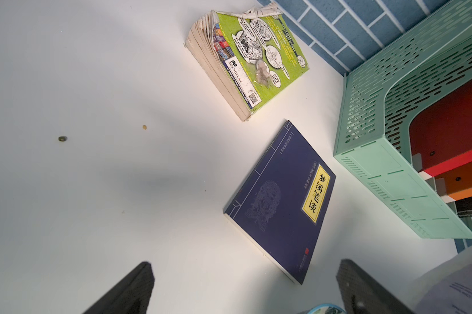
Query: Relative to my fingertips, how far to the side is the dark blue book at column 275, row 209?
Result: right: 4.0 centimetres
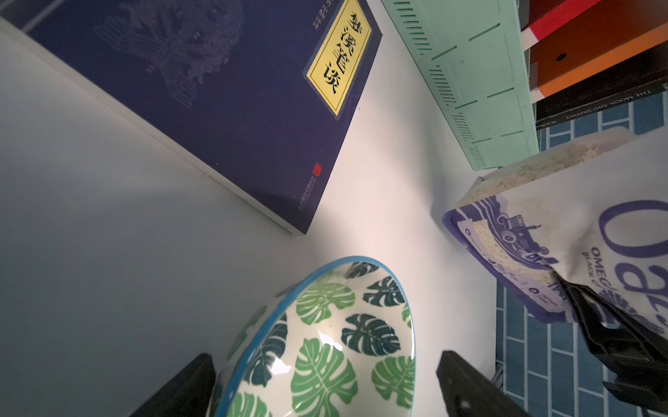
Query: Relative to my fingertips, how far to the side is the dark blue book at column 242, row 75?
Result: left: 4.2 centimetres
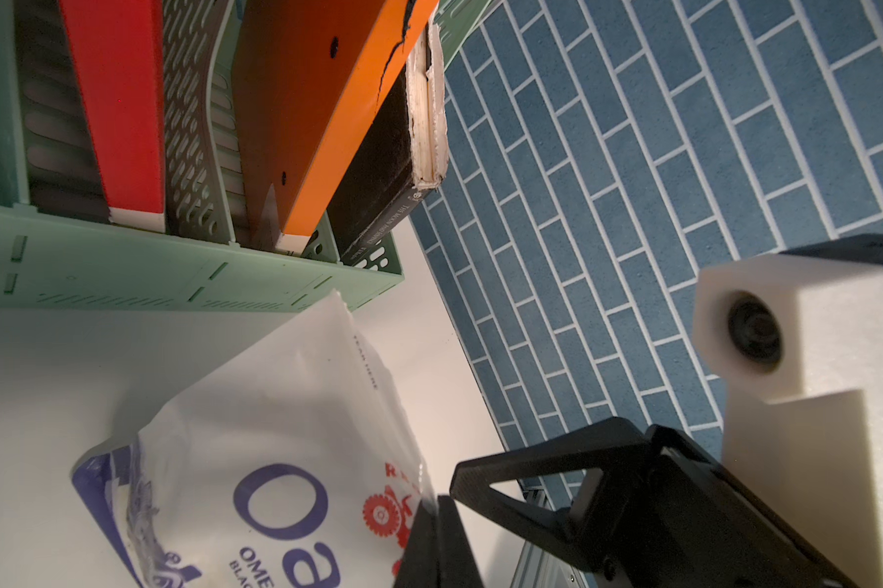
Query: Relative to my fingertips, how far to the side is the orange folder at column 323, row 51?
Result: left: 5.3 centimetres
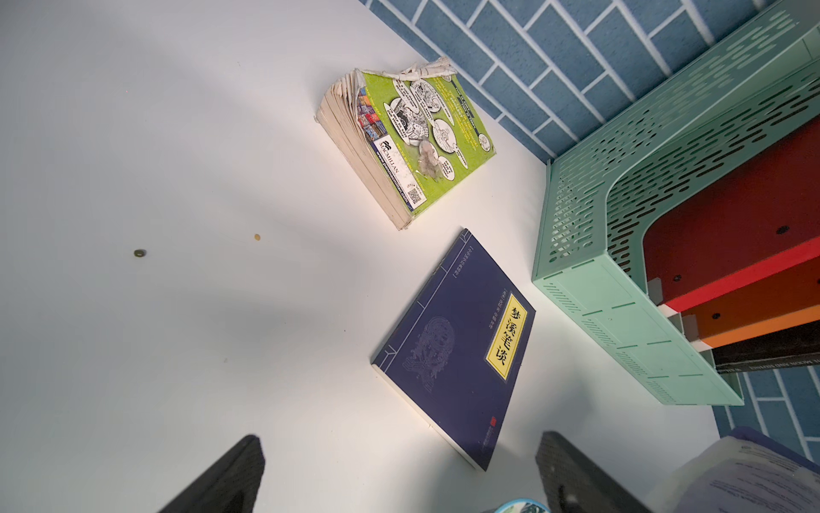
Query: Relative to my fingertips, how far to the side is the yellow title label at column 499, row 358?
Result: right: 10.1 centimetres
